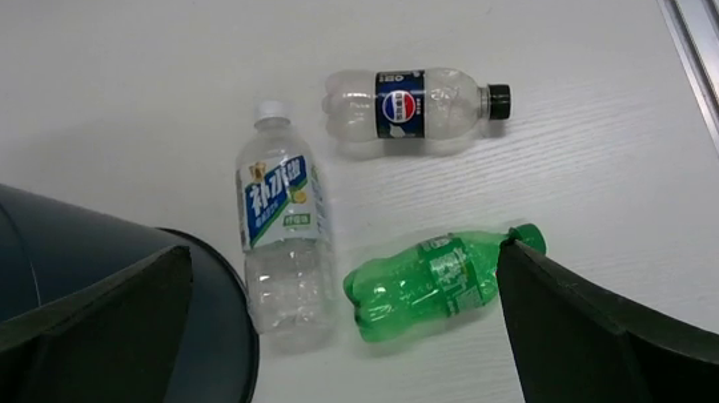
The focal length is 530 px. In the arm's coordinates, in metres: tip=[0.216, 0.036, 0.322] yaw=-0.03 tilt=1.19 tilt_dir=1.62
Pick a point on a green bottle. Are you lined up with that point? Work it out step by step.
Green bottle: at (437, 278)
Going straight down, the gripper lands at: (428, 315)
Offset right in the image ≈ 0.009 m
Offset up in the image ≈ 0.026 m
Image right, in the arm's axes = (cos(yaw), sin(yaw)) = (cos(-0.03), sin(-0.03)) = (1.000, -0.030)
Image up, in the arm's axes = (-sin(yaw), cos(yaw)) = (0.030, 1.000)
Move = offset right · image right + offset up · image up = 0.009 · (1.000, -0.030) + 0.026 · (0.030, 1.000) = (0.010, 0.026) m
New position = tip + move = (0.216, 0.036) + (0.010, 0.026) = (0.226, 0.062) m
Distance to move = √(0.010² + 0.026²) = 0.028 m
Lined up (within 0.02 m)? 0.028 ≥ 0.02, so no
